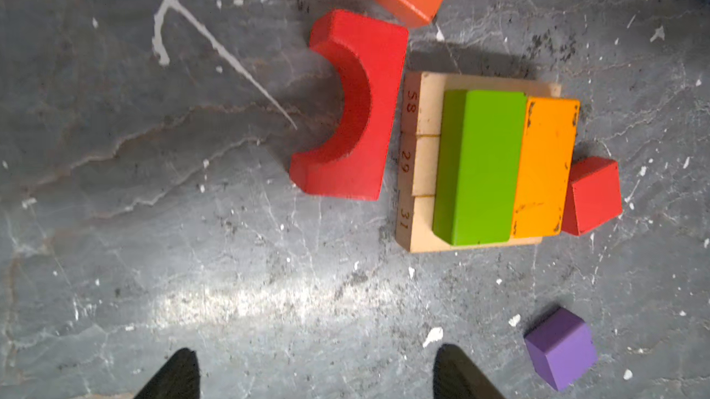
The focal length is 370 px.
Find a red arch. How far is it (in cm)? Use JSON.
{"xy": [361, 108], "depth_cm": 13.9}
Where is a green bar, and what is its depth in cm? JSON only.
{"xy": [478, 167], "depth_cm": 15.1}
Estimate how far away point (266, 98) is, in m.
0.150
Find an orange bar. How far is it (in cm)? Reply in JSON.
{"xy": [545, 167], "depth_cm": 16.2}
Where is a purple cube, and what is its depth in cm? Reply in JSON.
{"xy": [562, 348], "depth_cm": 20.0}
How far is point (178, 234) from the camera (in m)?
0.149
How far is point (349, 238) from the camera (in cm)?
17.1
